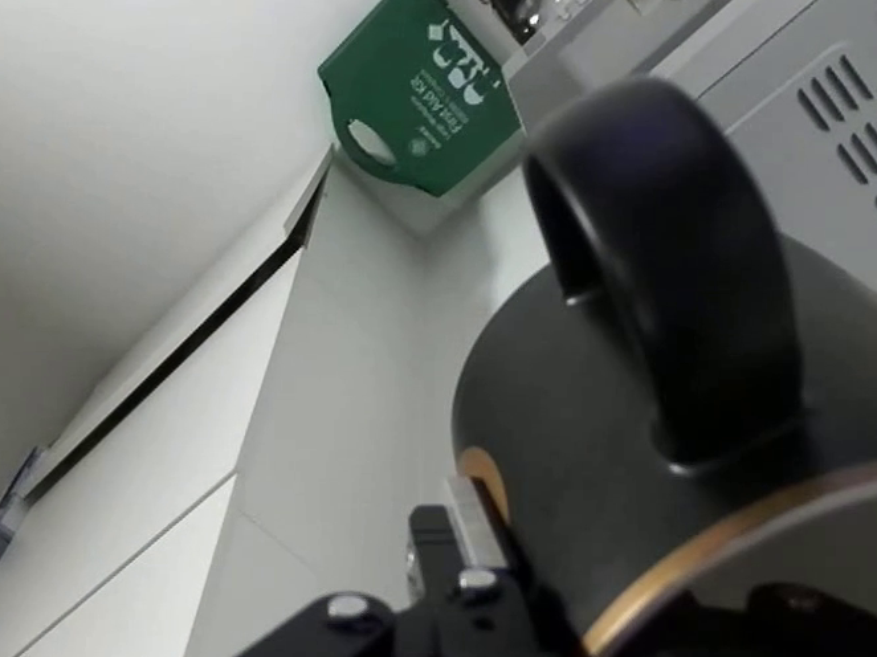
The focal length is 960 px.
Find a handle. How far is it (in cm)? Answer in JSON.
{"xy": [640, 188], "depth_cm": 11.4}
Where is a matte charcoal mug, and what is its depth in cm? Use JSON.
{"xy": [729, 437], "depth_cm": 11.7}
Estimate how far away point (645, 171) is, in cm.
11.5
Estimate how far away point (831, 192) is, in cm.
60.4
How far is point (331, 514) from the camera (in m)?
0.863
